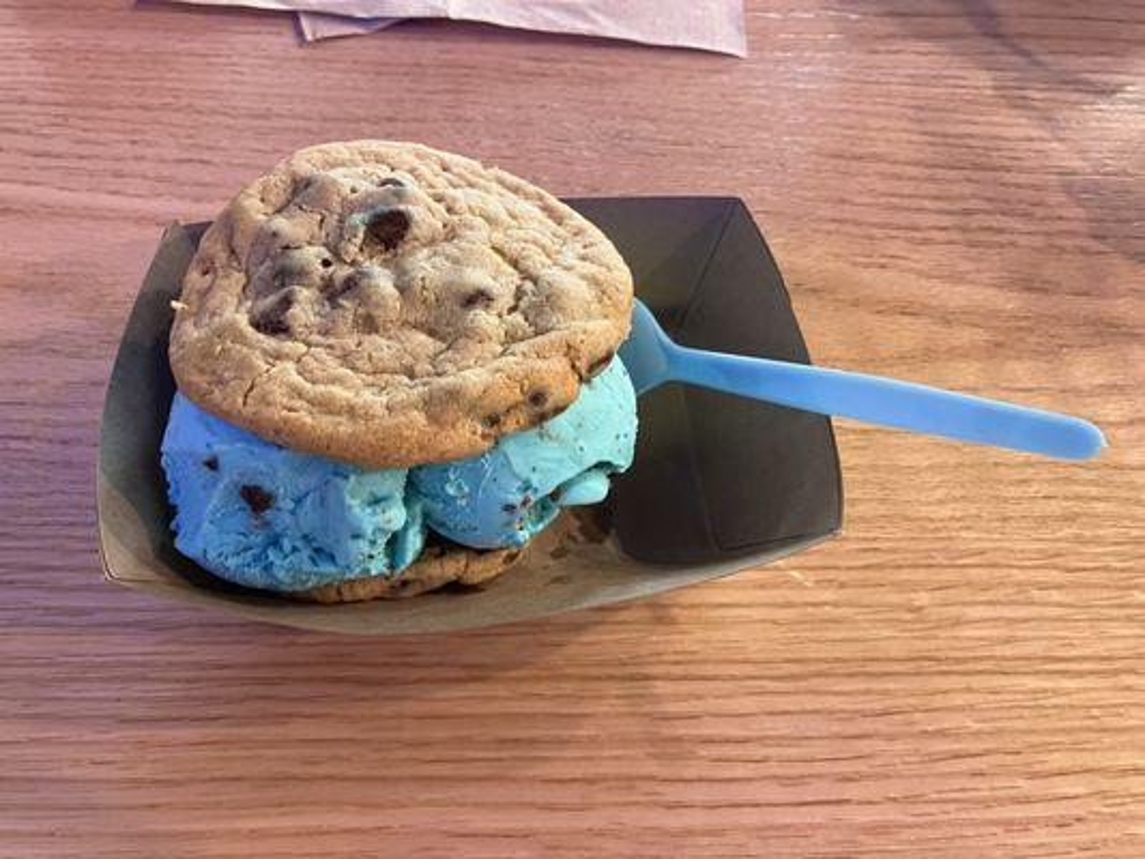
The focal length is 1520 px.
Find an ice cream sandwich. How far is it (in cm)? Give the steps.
Location: (392, 374)
Endpoints: (172, 525), (602, 237)
Size in the image = √((602 - 172)² + (525 - 237)²) = 518 px
Real size ≈ 10.1 cm
Depth = focal length × real size / size in the image = 1520 × 10.1 / 518 = 29.6 cm
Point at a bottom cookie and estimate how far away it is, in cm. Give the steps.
Location: (419, 576)
Endpoints: (286, 595), (523, 552)
Size in the image = √((523 - 286)² + (595 - 552)²) = 241 px
Real size ≈ 4.9 cm
Depth = focal length × real size / size in the image = 1520 × 4.9 / 241 = 30.9 cm
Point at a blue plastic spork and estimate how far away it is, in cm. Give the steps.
Location: (853, 396)
Endpoints: (621, 348), (1103, 443)
Size in the image = √((1103 - 621)² + (443 - 348)²) = 491 px
Real size ≈ 9.8 cm
Depth = focal length × real size / size in the image = 1520 × 9.8 / 491 = 30.3 cm
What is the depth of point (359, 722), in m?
0.310
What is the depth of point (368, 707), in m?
0.312
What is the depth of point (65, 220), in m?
0.384
